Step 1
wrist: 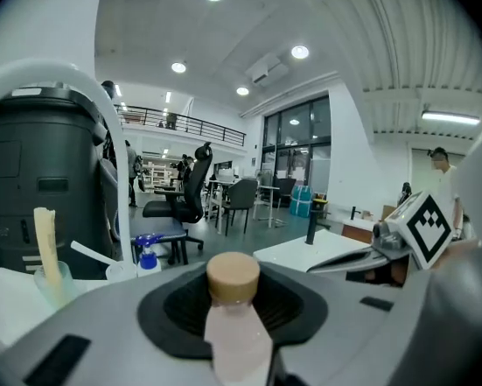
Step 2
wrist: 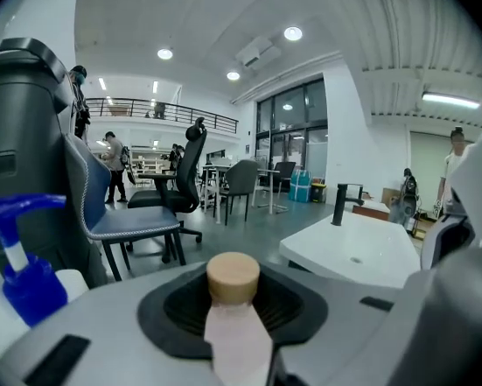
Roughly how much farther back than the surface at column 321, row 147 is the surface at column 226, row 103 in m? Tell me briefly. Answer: Looks like 1.61 m.
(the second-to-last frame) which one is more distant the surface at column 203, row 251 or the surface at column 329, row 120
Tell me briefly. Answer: The surface at column 329, row 120 is the more distant one.
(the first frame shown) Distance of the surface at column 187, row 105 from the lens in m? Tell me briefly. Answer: Its depth is about 4.80 m.
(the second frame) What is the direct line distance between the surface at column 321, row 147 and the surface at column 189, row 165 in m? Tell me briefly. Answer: Straight line: 4.56 m.
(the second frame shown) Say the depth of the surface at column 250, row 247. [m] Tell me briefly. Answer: About 1.13 m from the camera.
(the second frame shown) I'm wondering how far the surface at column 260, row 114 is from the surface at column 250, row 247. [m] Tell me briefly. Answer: ~6.11 m
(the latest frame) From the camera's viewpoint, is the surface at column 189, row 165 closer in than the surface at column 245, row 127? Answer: Yes
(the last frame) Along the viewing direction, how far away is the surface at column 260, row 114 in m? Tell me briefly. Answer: Approximately 5.57 m.
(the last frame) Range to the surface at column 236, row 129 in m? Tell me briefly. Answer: Close to 6.33 m.
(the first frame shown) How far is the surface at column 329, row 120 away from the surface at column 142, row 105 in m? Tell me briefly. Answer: Roughly 6.90 m.
